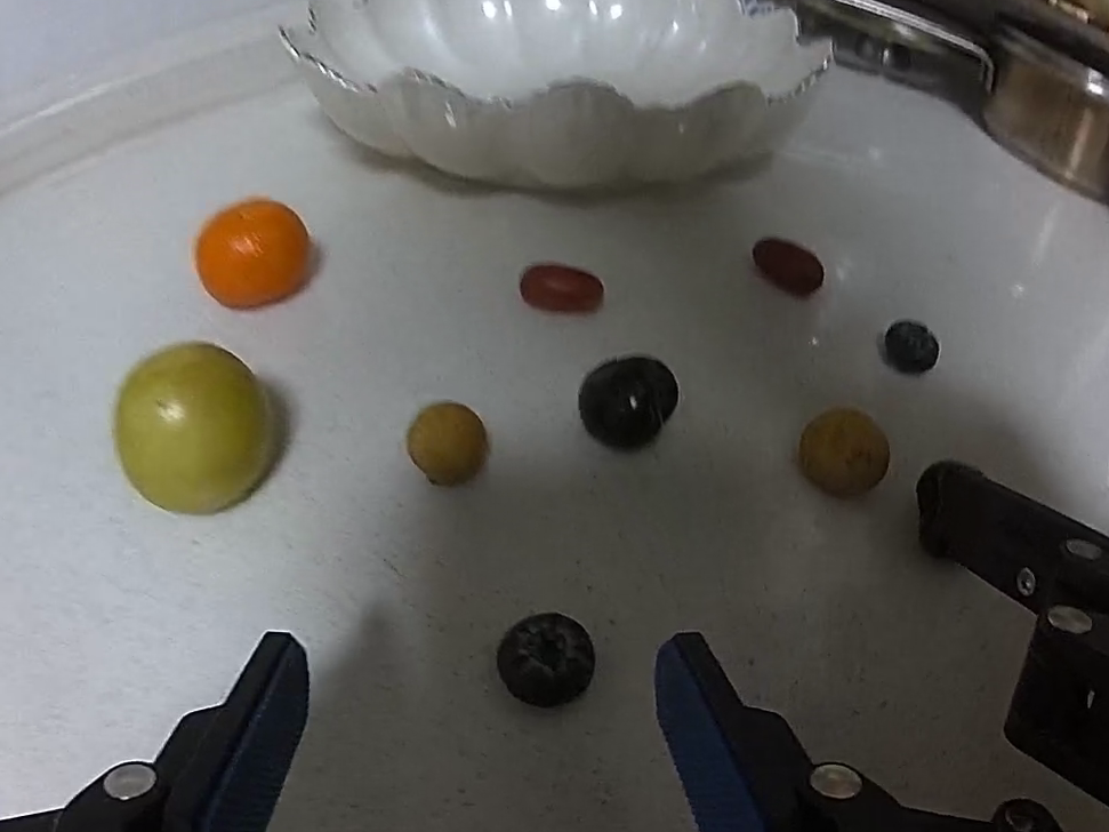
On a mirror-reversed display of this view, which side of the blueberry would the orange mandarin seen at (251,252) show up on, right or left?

right

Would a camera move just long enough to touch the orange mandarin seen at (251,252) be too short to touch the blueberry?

no

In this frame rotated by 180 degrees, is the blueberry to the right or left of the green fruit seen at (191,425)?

left

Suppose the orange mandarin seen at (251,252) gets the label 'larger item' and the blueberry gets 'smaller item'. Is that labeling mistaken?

no

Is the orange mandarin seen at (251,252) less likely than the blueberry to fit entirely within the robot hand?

yes

